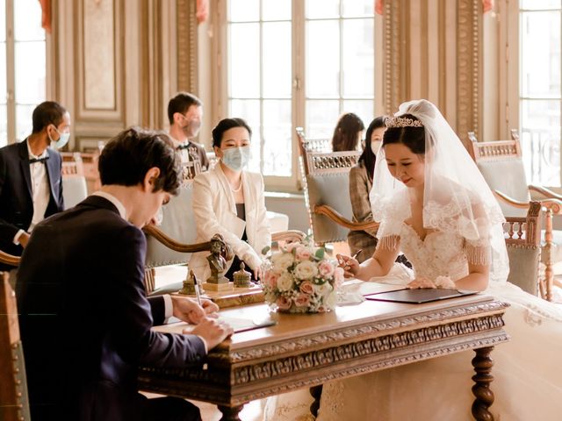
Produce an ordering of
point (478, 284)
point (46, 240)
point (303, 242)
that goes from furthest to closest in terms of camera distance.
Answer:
point (478, 284)
point (303, 242)
point (46, 240)

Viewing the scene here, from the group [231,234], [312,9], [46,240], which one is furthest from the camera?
[312,9]

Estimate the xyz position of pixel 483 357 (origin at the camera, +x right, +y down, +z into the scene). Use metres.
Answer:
(0.64, 0.47, 3.06)

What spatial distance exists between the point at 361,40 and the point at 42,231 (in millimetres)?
6074

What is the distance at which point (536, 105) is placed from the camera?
7375mm

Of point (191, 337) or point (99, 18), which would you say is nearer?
point (191, 337)

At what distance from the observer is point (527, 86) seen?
7.41 metres

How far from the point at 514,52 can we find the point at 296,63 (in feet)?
6.20

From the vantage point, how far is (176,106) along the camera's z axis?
20.4 feet

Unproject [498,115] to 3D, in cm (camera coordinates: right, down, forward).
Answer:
(167, -73, 742)

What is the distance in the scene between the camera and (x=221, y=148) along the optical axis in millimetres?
4797

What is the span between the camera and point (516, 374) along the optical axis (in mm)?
3232

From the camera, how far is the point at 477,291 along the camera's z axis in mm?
3230

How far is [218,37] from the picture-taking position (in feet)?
28.4

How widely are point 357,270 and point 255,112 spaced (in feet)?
16.4

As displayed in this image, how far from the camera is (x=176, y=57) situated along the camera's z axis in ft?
28.4

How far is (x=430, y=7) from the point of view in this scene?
7438mm

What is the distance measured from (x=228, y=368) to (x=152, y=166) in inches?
21.2

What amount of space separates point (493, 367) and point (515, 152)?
141 inches

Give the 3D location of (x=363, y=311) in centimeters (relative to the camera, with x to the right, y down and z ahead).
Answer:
(23, 29, 274)

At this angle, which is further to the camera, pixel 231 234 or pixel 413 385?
pixel 231 234

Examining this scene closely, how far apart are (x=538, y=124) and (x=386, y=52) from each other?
51.9 inches
